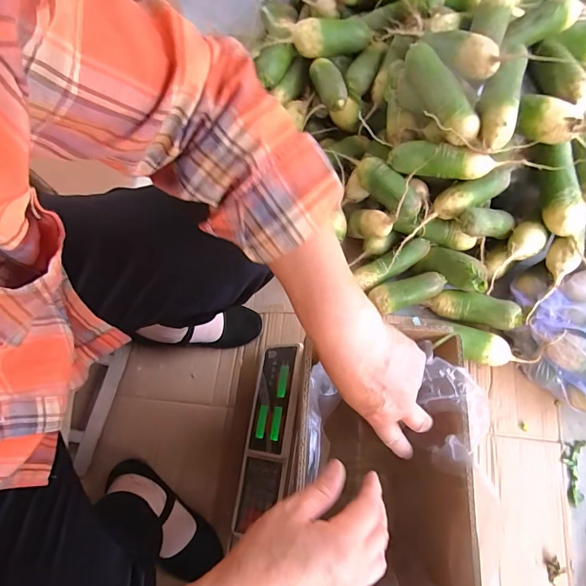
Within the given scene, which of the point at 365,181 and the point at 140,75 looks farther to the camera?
the point at 365,181

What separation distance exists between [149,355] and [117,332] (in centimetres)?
29.6

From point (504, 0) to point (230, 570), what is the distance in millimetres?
940

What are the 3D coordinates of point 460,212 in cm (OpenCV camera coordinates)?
(30.4, -13.9, 67.9)

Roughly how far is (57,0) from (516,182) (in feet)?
2.66

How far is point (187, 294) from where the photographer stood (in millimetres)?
404

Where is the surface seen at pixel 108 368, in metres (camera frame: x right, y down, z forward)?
(-0.340, 0.146, 0.699)

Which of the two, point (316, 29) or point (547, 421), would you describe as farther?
point (316, 29)

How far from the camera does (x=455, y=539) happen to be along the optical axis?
0.988ft

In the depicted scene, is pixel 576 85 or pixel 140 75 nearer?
pixel 140 75

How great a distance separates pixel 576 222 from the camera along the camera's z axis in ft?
2.15

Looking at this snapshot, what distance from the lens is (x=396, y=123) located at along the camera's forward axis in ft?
2.41

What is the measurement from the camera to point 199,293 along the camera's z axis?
1.326 ft

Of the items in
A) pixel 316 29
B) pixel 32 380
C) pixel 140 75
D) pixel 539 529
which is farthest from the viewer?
pixel 316 29

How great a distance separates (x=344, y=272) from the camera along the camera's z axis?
281 millimetres

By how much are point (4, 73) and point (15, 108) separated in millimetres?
12

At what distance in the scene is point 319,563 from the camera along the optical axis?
213 millimetres

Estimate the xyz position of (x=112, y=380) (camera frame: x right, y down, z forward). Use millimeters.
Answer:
(-333, 168, 696)

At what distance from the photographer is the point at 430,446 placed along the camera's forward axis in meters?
0.34

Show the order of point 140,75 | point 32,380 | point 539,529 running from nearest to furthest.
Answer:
1. point 140,75
2. point 32,380
3. point 539,529

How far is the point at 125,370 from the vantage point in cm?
70.5

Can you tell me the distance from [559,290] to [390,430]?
1.762ft

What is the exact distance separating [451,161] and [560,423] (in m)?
0.53
